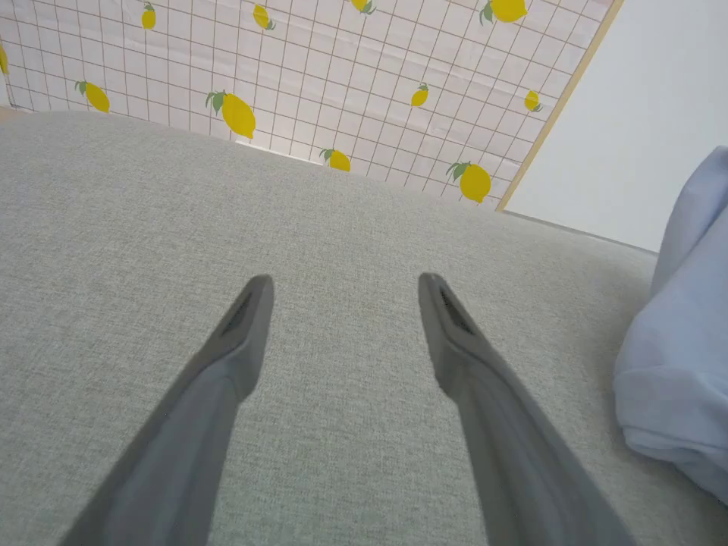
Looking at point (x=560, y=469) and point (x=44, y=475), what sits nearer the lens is point (x=560, y=469).
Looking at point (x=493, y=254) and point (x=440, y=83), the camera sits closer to point (x=493, y=254).
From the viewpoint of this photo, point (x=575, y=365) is 24.6 cm away.
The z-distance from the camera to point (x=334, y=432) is 16.7 cm.
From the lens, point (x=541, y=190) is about 112.4 cm away.
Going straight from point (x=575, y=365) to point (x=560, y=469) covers 21.7 cm.
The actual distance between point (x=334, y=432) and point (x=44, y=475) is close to 11.2 cm.
